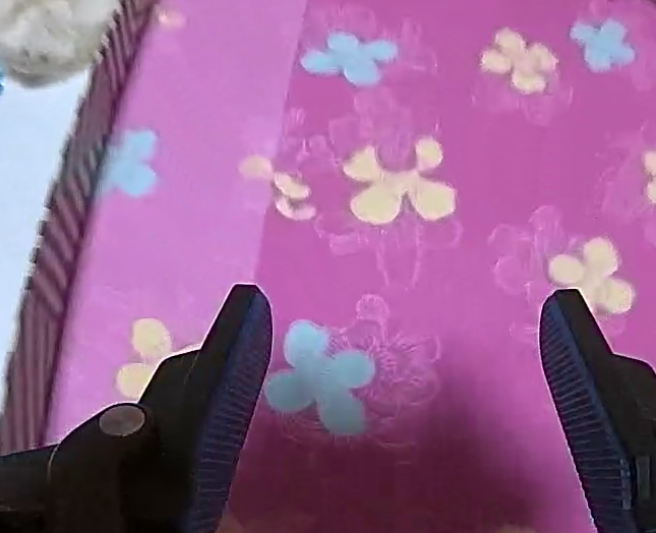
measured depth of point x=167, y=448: 8.1 centimeters.
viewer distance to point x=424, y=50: 28.6 centimeters.
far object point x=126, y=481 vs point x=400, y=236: Point x=400, y=236.
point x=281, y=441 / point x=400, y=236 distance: 9.1 centimeters.
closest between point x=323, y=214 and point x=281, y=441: Point x=281, y=441.
